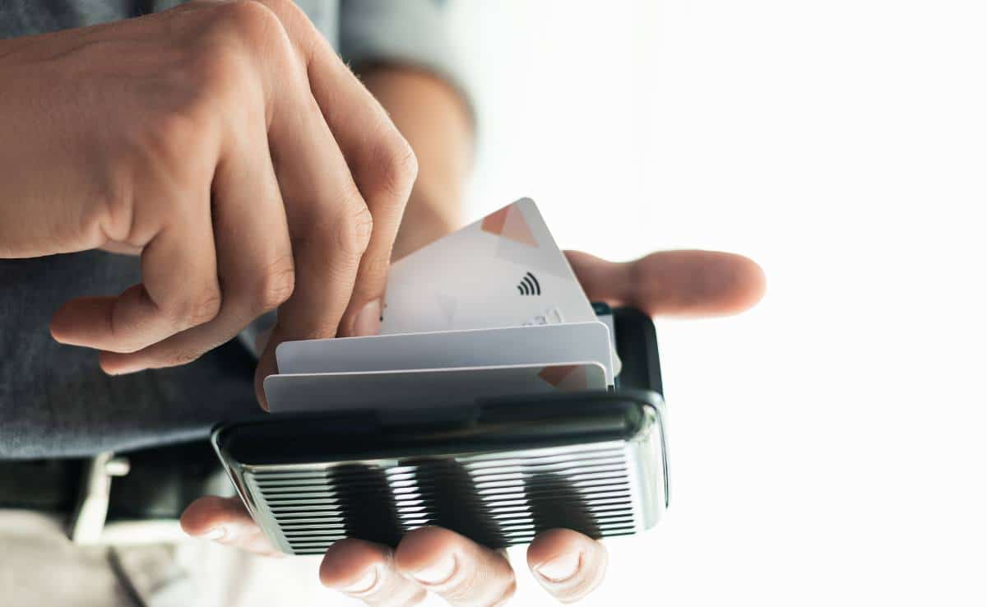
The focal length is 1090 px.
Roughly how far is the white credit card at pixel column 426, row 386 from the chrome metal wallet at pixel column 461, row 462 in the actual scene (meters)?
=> 0.021 m
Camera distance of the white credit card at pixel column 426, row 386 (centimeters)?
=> 26.9 cm
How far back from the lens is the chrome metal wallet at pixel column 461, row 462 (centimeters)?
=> 26.7 cm
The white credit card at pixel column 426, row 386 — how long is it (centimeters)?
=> 8.4 cm
